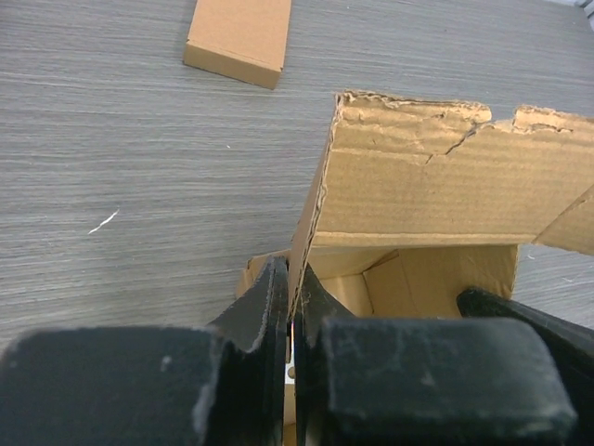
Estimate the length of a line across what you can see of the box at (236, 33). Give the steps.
Actual span ≈ 8.1 cm
Edges: (192, 22), (285, 45)
Span in pixels = √((285 − 192)² + (45 − 22)²) = 96 px
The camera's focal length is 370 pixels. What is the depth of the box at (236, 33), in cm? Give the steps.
Distance = focal length × actual span / span in pixels = 370 × 8.1 / 96 = 31.2 cm
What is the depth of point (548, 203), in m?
0.138
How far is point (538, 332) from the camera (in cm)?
14.9
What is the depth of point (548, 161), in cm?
12.5
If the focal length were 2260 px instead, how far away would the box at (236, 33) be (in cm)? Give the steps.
Distance = focal length × actual span / span in pixels = 2260 × 8.1 / 96 = 190.7 cm
